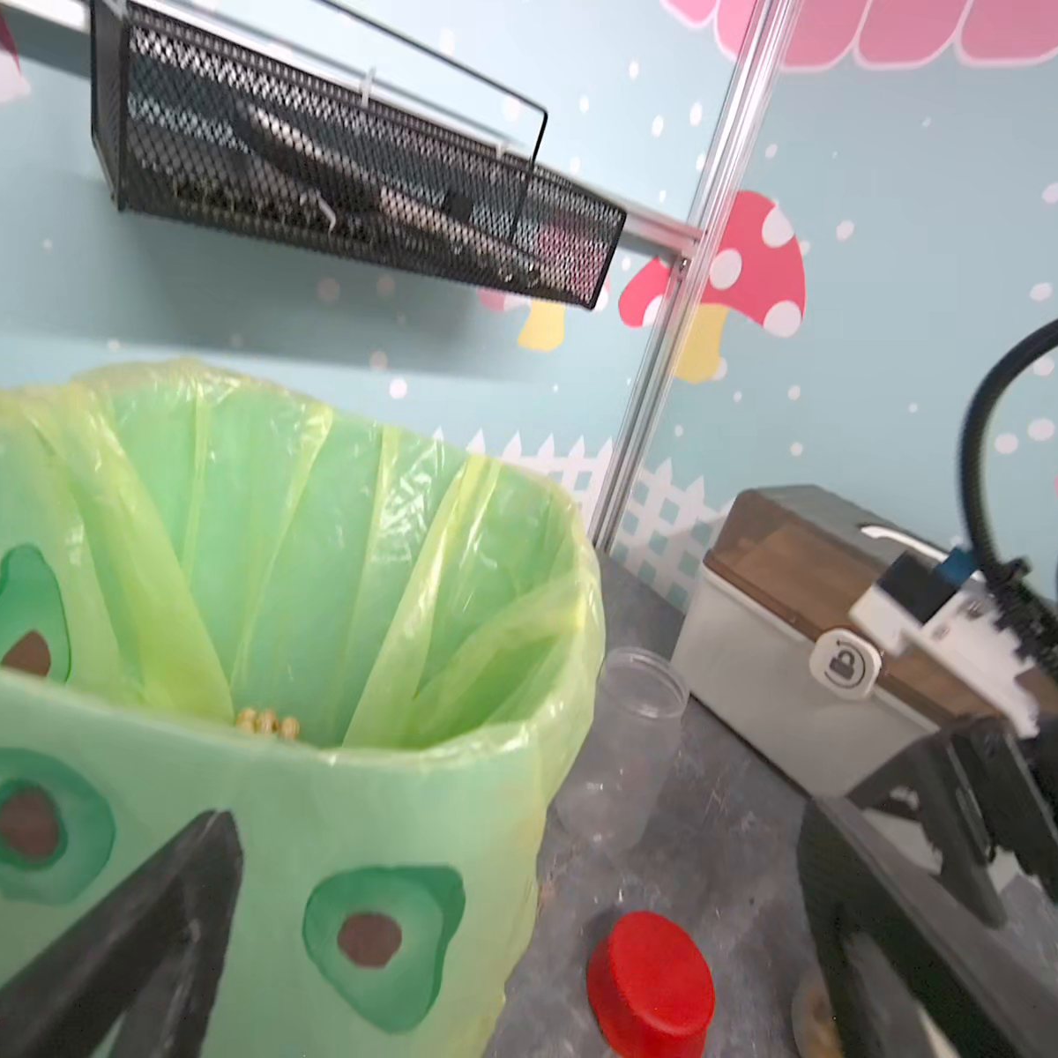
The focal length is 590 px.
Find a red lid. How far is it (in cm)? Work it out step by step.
Pixel: (648, 975)
Edges: (587, 984), (712, 984)
Size in the image = 712 - 587 = 125 px
Real size ≈ 7.2 cm
Distance = focal length * real size / size in the image = 590 * 7.2 / 125 = 34.0 cm
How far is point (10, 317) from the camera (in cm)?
43.2
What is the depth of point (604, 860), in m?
0.432
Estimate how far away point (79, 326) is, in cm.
45.8
